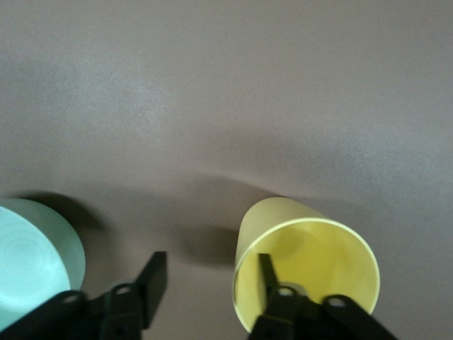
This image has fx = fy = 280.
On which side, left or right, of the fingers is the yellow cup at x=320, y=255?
The yellow cup at x=320, y=255? right.
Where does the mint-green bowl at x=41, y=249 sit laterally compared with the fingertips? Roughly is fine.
Roughly 14 centimetres left for the mint-green bowl at x=41, y=249.
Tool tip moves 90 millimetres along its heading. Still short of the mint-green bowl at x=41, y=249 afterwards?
Nope.
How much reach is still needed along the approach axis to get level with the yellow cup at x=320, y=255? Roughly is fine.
3 centimetres.
